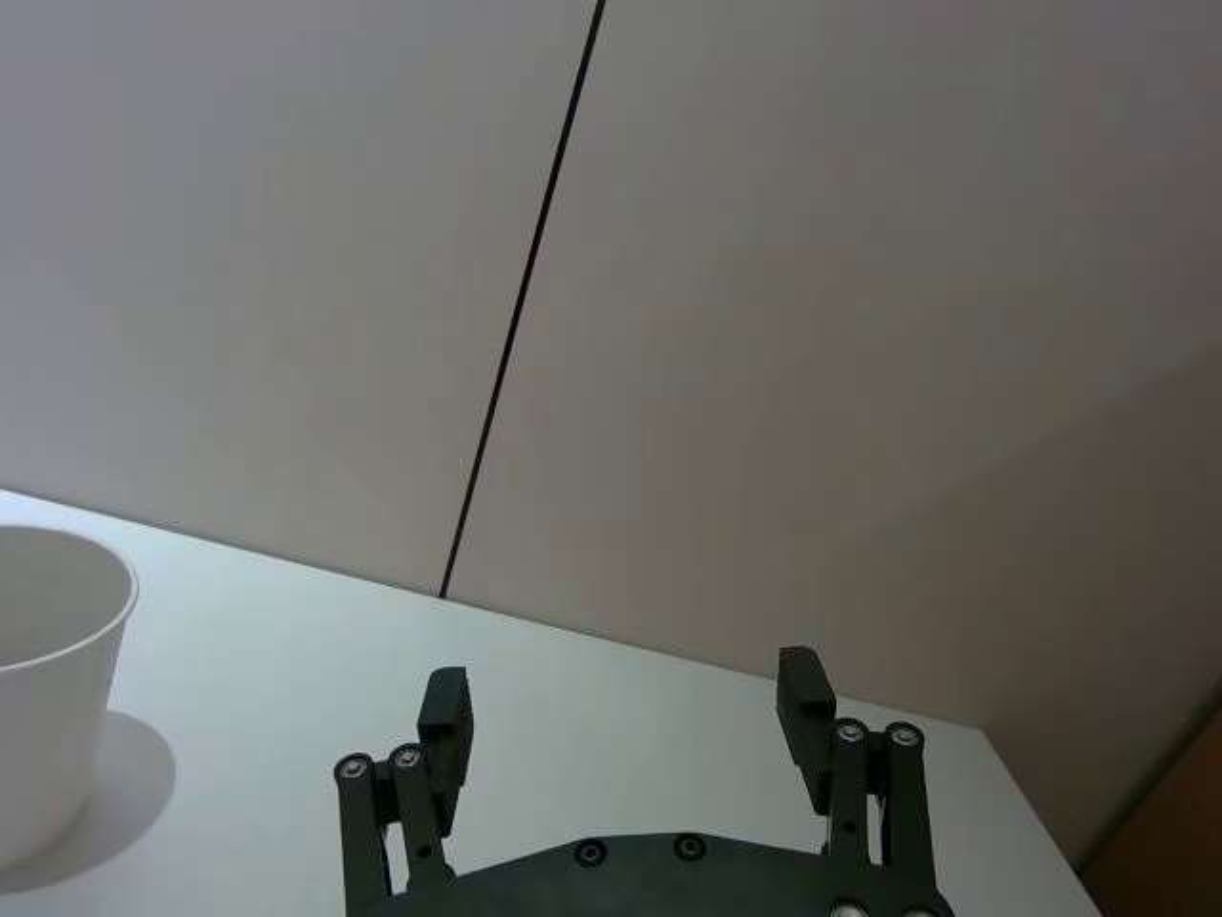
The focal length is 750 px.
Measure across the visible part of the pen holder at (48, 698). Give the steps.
Physical span ≈ 11.9 cm
Opposite edges: (69, 533), (69, 824)
Apparent span = 824 − 533 = 291 px
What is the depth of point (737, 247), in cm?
41.0
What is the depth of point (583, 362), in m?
0.438
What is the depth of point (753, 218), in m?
0.403
